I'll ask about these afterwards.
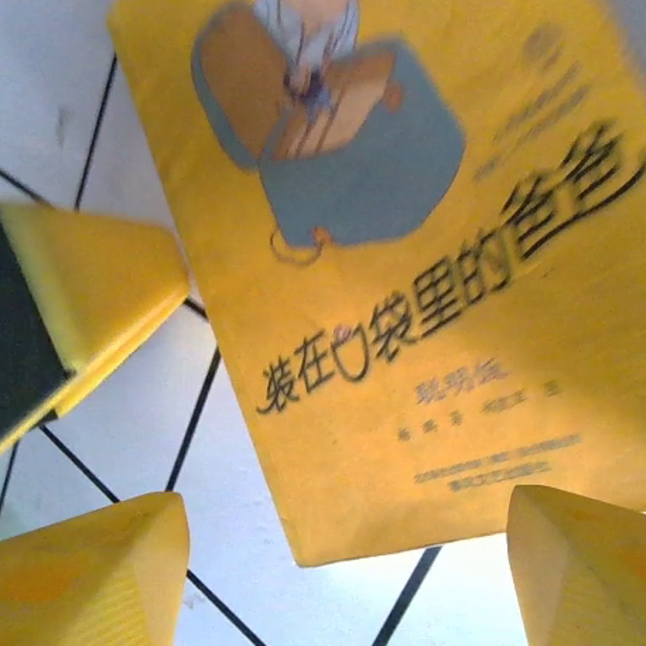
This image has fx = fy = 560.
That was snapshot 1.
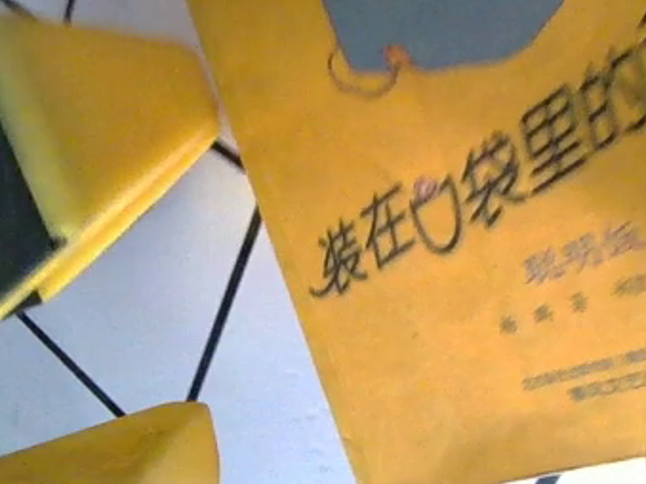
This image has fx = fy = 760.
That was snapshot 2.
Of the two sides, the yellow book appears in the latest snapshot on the right.
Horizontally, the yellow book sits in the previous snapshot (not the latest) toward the right.
